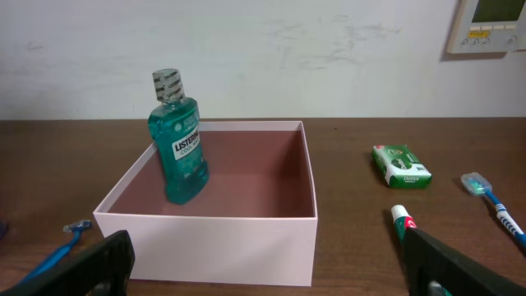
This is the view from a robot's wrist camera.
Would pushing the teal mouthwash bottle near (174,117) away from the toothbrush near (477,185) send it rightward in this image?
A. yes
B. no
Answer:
B
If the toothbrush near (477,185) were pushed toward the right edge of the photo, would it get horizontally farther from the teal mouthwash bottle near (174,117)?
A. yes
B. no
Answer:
A
